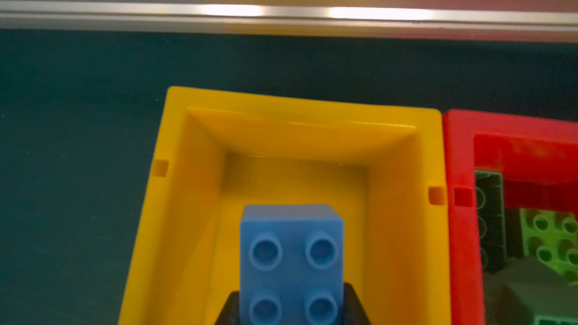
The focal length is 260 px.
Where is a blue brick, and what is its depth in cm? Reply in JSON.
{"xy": [292, 237], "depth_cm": 8.0}
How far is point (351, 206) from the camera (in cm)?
17.1
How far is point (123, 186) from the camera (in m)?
0.19
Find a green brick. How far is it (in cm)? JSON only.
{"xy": [542, 232], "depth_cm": 15.1}
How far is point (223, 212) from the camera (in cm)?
17.5
